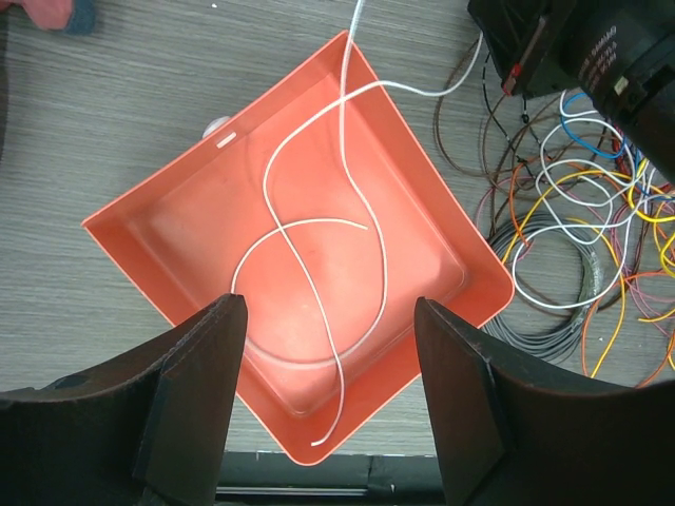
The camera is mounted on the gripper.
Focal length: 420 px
**What's the depth of the point at column 391, row 458 in this frame?
(1) 67.8 cm
(2) 16.8 cm
(3) 136.0 cm
(4) 33.8 cm**
4

**depth of the point at column 614, row 337
(1) 35.8 cm
(2) 24.0 cm**
1

**Give me the range from the camera to the point at column 633, row 351.
(1) 36.2 cm
(2) 64.3 cm
(3) 20.4 cm
(4) 114.0 cm**
1

**From where this photo was taken, how far away is the point at column 147, row 466?
(1) 2.6 cm
(2) 7.1 cm
(3) 4.2 cm**
2

